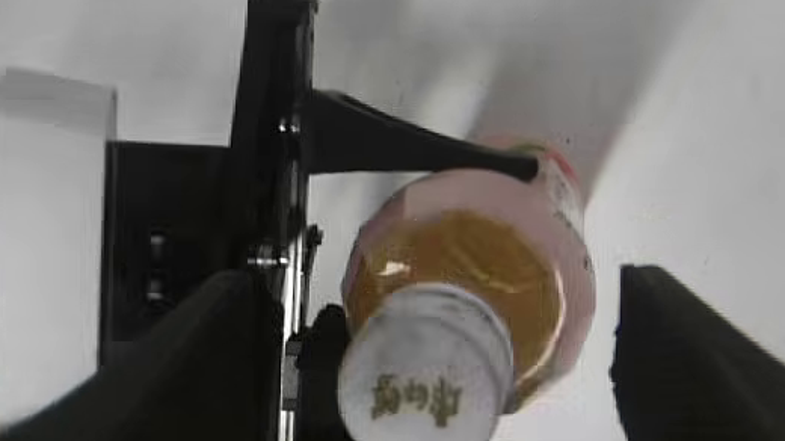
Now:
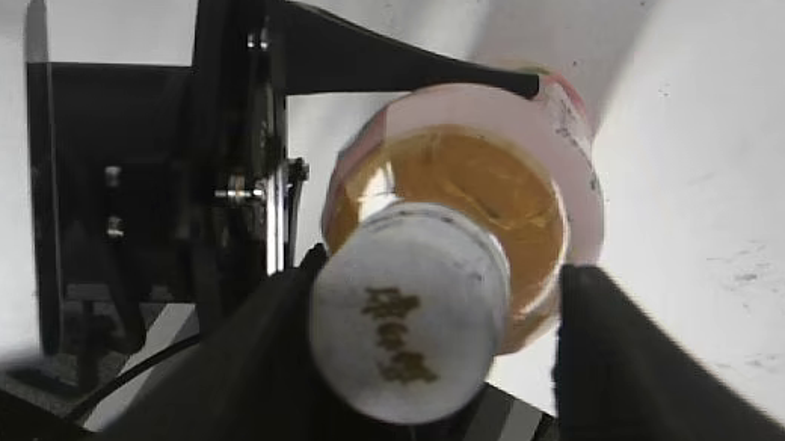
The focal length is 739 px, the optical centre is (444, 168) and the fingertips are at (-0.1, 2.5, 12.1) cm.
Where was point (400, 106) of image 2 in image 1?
[416, 190]
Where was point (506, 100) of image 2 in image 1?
[508, 184]
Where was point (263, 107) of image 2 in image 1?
[288, 182]
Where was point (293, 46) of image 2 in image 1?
[321, 130]
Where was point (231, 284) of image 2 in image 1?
[257, 343]
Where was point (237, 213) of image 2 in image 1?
[262, 277]
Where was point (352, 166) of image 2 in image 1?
[373, 242]
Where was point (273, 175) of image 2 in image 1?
[294, 242]
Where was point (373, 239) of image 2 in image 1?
[393, 314]
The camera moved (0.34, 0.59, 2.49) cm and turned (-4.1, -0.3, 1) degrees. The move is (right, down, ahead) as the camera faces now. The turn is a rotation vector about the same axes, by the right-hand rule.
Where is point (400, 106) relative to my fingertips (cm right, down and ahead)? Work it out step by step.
In image 1: (416, 190)
Lens distortion: small
Without the rotation = (416, 190) rotated by (4.1, 0.3, -1) degrees = (420, 138)
Shift in y = 138 − 106 = 32 px
Pixels from centre = 138 − 168 = -30 px
Depth = (focal length × move down − pixels from centre × move ahead) / shift = (739 × 0.59 − (-30) × 2.49) / 32 = (436.01 − (-74.7)) / 32 = 510.71 / 32 = 16.0 cm
Right of the camera = (x − centre x) × depth / focal length = (400 − 444) × 16.0 / 739 = -1.0 cm
Down from the camera = (y − centre y) × depth / focal length = (106 − 168) × 16.0 / 739 = -1.3 cm
From the fingertips = (right, down, depth) − fingertips = (-1.0, -1.3, 16.0) − (-0.1, 2.5, 12.1) = (-0.9, -3.8, 3.9) cm
Would closing now pinch that exact spot? no
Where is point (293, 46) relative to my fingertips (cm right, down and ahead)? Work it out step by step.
In image 1: (321, 130)
Lens distortion: small
Without the rotation = (321, 130) rotated by (4.1, 0.3, -1) degrees = (323, 79)
Shift in y = 79 − 46 = 33 px
Pixels from centre = 79 − 168 = -89 px
Depth = (focal length × move down − pixels from centre × move ahead) / shift = (739 × 0.59 − (-89) × 2.49) / 33 = (436.01 − (-221.61)) / 33 = 657.62 / 33 = 19.9 cm
Right of the camera = (x − centre x) × depth / focal length = (293 − 444) × 19.9 / 739 = -4.1 cm
Down from the camera = (y − centre y) × depth / focal length = (46 − 168) × 19.9 / 739 = -3.3 cm
From the fingertips = (right, down, depth) − fingertips = (-4.1, -3.3, 19.9) − (-0.1, 2.5, 12.1) = (-4.0, -5.8, 7.8) cm
Would closing now pinch that exact spot? no
